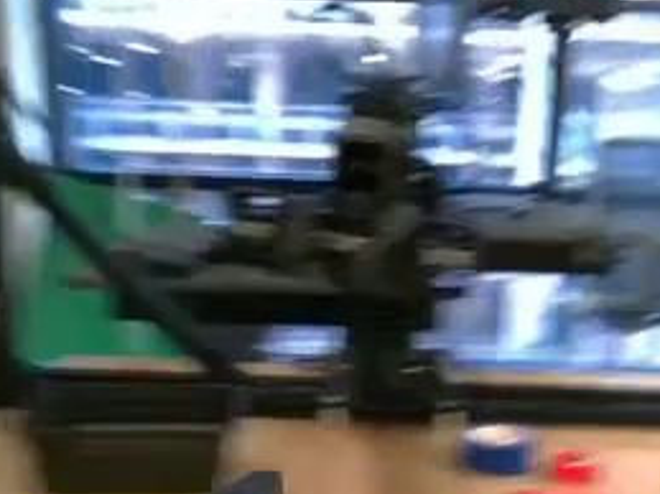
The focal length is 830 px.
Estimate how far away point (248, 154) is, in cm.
336.2
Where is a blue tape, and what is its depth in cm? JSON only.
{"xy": [493, 444], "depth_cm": 67.0}
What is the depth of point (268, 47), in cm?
326.3
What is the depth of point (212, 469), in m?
0.60
